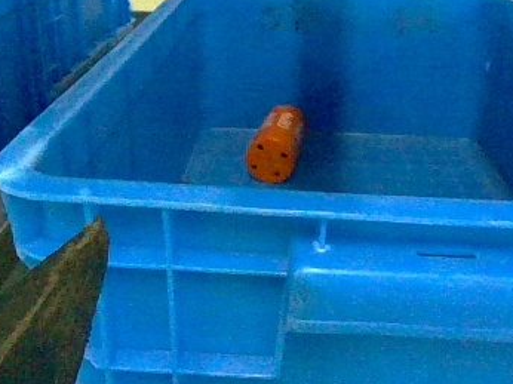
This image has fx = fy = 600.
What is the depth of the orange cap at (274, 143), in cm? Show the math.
True size ≈ 4.3 cm
Endpoints: (254, 136), (300, 152)
Size in pixels = √((300 - 254)² + (152 - 136)²) = 49 px
Distance from the camera = focal length · true size / size in pixels = 600 · 4.3 / 49 = 52.7 cm
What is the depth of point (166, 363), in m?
0.22
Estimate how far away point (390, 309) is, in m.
0.19
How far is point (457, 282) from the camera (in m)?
0.19
